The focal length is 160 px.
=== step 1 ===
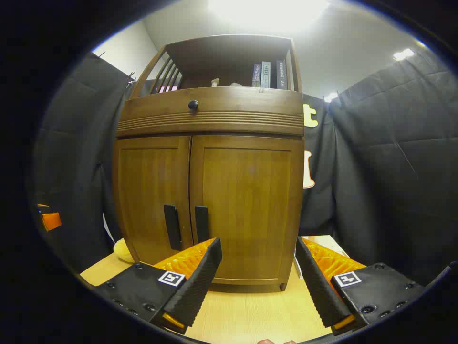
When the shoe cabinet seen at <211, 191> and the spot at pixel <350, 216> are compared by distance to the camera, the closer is the shoe cabinet seen at <211, 191>.
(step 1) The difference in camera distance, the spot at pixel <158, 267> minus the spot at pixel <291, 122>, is -25 cm.
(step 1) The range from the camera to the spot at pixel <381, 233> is 47 cm.
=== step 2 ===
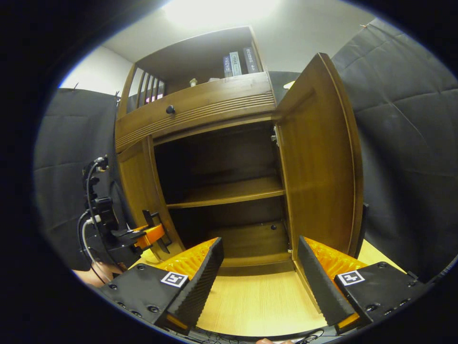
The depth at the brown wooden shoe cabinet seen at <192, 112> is 37 cm.
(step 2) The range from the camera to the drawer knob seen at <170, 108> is 37 cm.
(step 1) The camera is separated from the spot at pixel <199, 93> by 38 cm.
